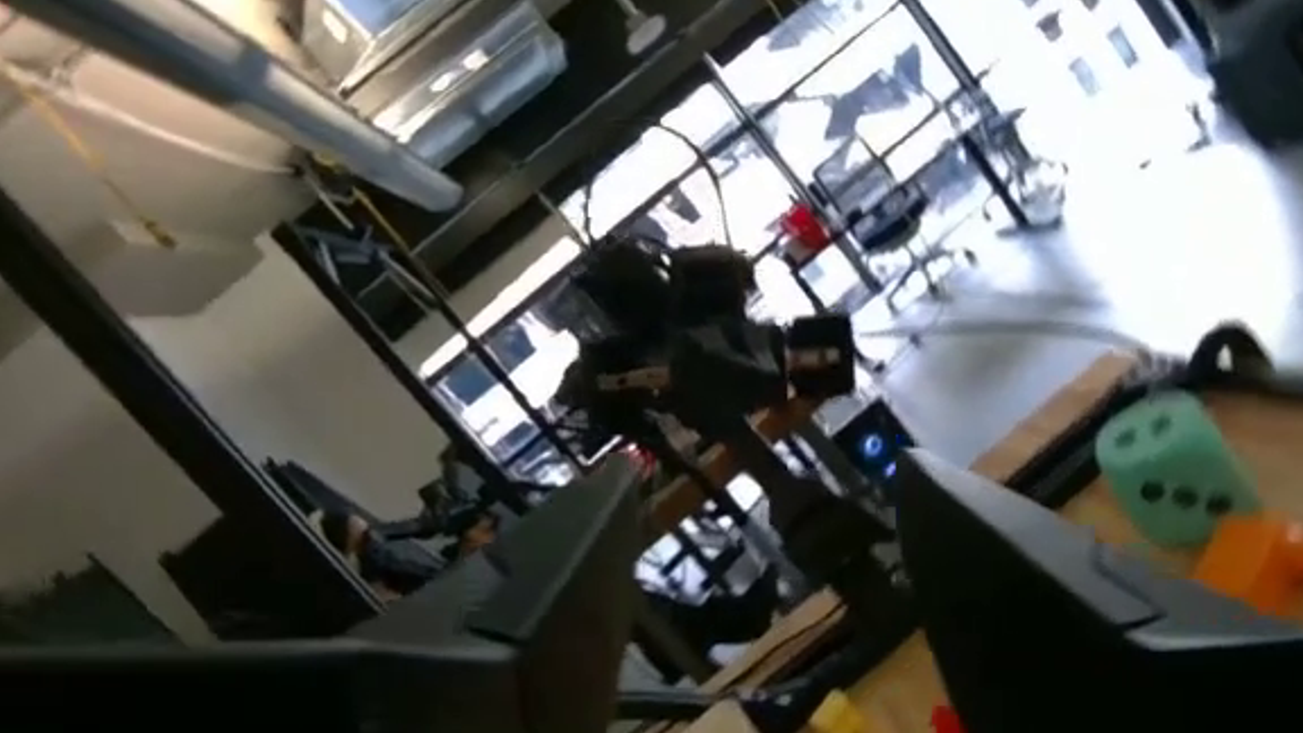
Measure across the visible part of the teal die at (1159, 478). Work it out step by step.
Physical size ≈ 8.2 cm
Edge pixels: (1120, 503), (1222, 440)
Size in the image = √((1222 - 1120)² + (503 - 440)²) = 120 px
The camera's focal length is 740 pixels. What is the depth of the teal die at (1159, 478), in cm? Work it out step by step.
Depth = focal length · physical size / size in the image = 740 · 8.2 / 120 = 50.6 cm
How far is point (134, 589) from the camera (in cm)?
317.3
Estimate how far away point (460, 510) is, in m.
2.260
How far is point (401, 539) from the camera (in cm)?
204.6
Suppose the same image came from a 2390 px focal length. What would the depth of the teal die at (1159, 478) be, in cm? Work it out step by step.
Depth = focal length · physical size / size in the image = 2390 · 8.2 / 120 = 163.3 cm
